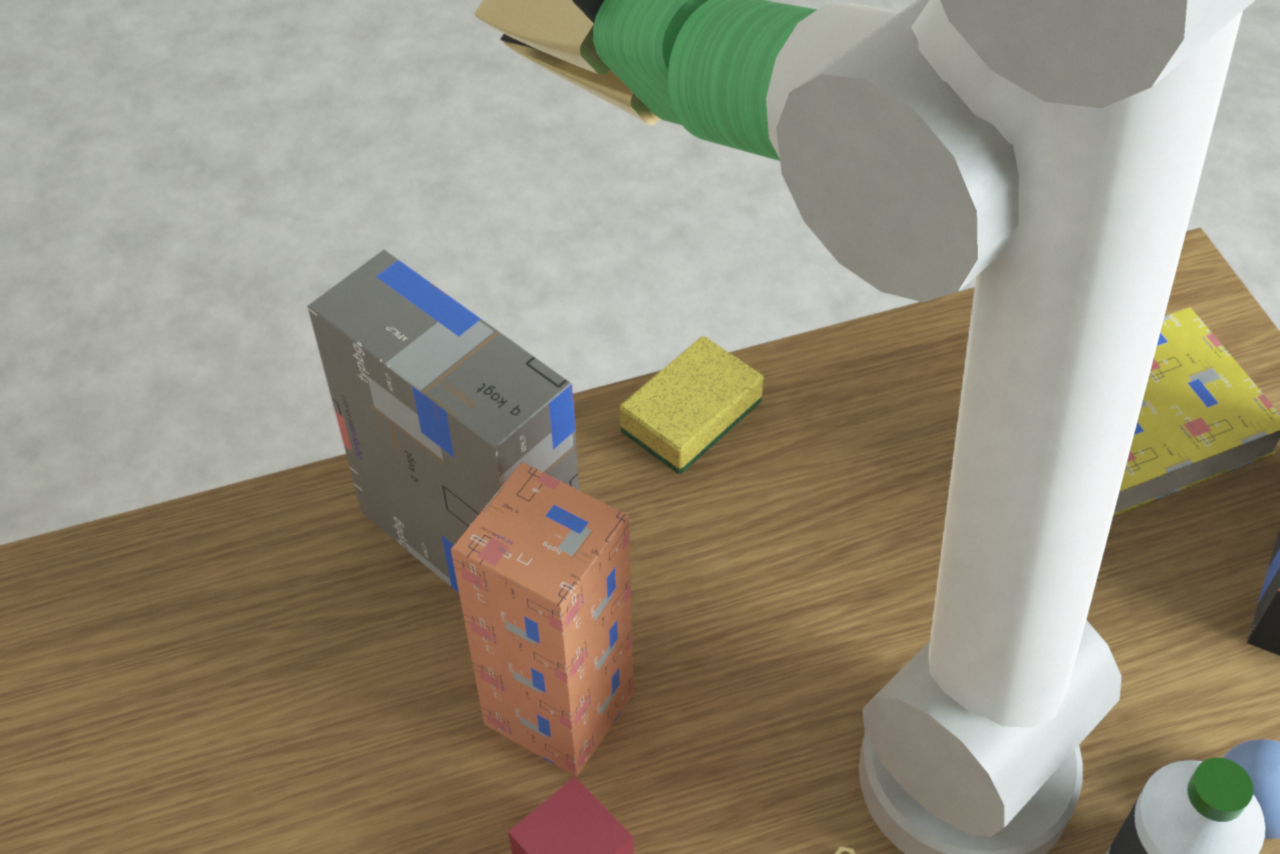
[request] What's the camera depth reading for the spot at <1202, 837>, in m? No need to be exact.
[reply] ~0.83 m
[request] Pick the farther one: the sponge located at <691, 404> or the box located at <434, 406>.
[reply] The sponge
[request] What distance is the bottle located at <1194, 812> from the camera at, in m? No need to be exact.
[reply] ~0.83 m
[request] How far away from the viewer does the spot at <353, 512> sit, in m? No need to be exact.
[reply] ~1.09 m
[request] How far off is the spot at <443, 518> from whoever took this picture, in m? No need to be exact.
[reply] ~0.98 m
[request] If you measured from the camera, how much farther would the spot at <692, 339> be than the spot at <1097, 667>, in m? No need to be exact.
[reply] ~1.35 m
[request] Compute the depth of the spot at <410, 491> in camera coordinates. (in m) No need to be exact.
[reply] ~0.99 m
